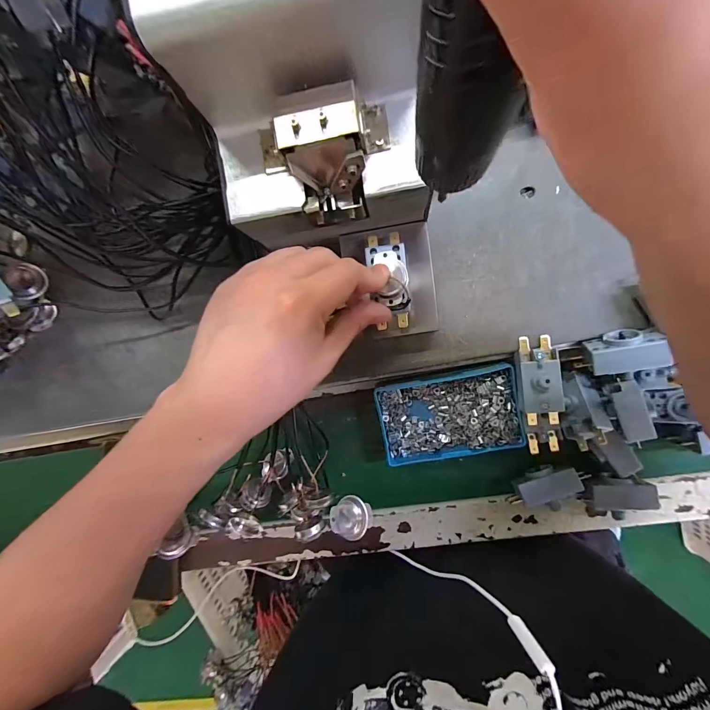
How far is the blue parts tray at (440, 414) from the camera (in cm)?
29.8
